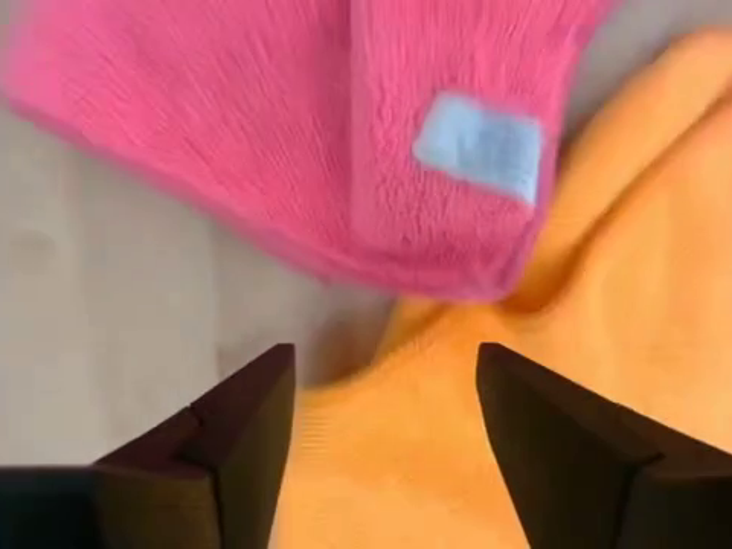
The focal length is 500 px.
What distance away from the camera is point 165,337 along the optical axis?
17.0 cm

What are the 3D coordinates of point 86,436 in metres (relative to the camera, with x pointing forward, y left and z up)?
(0.180, 0.104, -0.061)

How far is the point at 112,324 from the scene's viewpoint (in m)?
0.17

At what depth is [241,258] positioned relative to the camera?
16.3 cm

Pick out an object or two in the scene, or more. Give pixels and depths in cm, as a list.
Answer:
- orange towel [656,305]: 15.0 cm

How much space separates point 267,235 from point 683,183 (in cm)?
12.5

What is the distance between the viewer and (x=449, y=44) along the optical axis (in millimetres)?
134

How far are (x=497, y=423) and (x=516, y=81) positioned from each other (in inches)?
3.61

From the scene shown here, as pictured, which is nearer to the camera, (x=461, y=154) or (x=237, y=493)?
(x=237, y=493)

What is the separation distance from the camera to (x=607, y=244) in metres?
0.14

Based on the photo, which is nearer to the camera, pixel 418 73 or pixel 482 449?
pixel 418 73

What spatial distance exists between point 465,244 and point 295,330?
6.5 cm

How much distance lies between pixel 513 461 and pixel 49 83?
6.17 inches

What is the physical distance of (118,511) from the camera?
3.7 cm

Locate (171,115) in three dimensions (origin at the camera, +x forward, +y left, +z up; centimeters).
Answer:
(14.4, 5.7, 4.7)

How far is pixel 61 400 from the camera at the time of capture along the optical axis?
0.18 meters

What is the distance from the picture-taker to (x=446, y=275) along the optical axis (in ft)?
0.49
